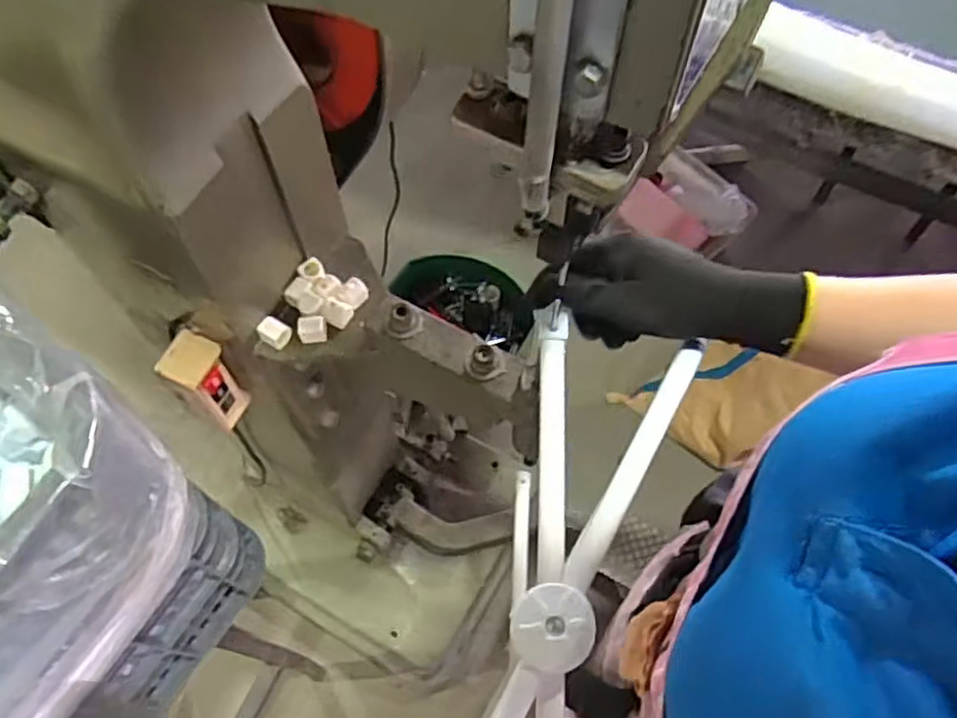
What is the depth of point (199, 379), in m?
0.668
